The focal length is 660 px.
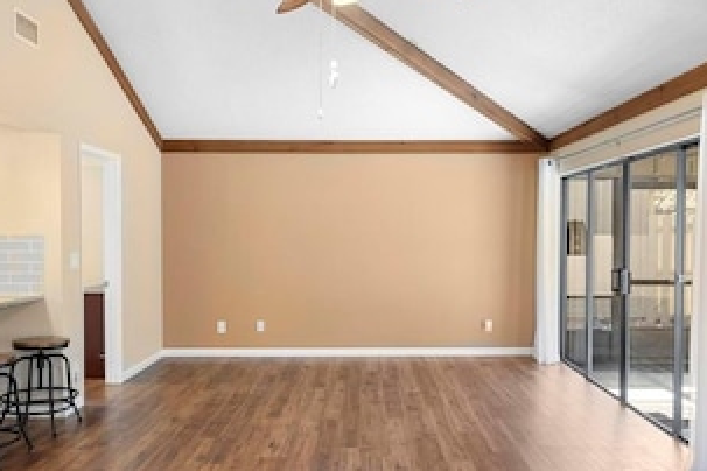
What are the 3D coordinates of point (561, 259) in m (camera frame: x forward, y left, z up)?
(7.15, -2.29, -0.27)

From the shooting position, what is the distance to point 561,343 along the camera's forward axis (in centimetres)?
733

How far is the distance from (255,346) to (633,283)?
13.7ft

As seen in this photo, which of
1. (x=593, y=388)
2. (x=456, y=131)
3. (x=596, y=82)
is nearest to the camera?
(x=596, y=82)

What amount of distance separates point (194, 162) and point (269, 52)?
2.12m

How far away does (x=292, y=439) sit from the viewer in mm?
4562

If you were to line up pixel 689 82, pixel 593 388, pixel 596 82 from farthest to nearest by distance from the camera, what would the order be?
pixel 593 388, pixel 596 82, pixel 689 82

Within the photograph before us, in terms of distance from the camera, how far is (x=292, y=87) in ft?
21.3

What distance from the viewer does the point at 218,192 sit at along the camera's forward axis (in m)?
7.58

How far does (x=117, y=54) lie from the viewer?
20.0 feet

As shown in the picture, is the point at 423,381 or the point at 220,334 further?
the point at 220,334

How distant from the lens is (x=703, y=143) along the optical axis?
3.81m

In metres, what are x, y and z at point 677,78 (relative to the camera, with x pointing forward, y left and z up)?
(4.42, -2.21, 1.07)

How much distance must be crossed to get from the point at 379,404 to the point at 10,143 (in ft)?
11.6

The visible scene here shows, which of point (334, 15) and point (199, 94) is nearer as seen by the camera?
point (334, 15)

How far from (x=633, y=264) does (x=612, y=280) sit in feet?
1.01

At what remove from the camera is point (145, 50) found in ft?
19.6

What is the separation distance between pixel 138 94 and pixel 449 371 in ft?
13.8

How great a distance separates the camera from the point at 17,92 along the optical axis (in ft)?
15.0

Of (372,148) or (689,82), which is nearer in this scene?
(689,82)

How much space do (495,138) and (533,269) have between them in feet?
5.11

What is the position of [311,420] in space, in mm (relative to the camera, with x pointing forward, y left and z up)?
(5011, 312, -1417)

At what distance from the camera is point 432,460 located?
4.11 meters
